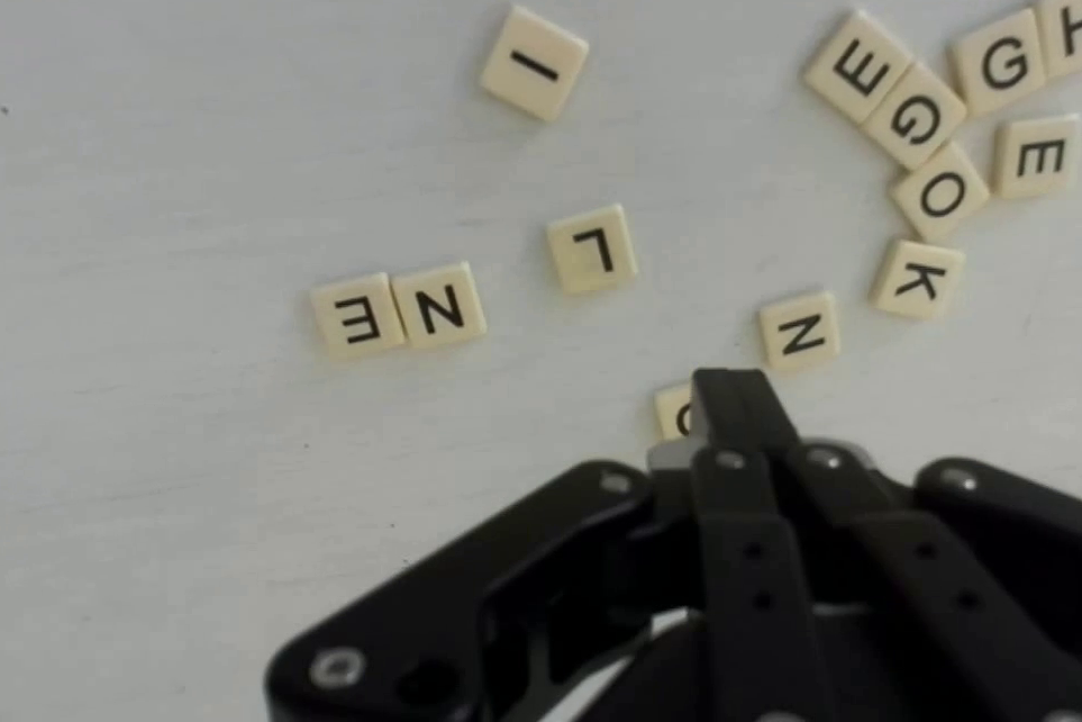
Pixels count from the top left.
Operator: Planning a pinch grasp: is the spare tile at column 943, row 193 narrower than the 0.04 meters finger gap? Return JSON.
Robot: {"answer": true}
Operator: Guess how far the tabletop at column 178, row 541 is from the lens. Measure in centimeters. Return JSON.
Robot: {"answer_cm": 22.0}
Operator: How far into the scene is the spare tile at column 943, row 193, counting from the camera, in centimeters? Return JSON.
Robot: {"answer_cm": 20.0}
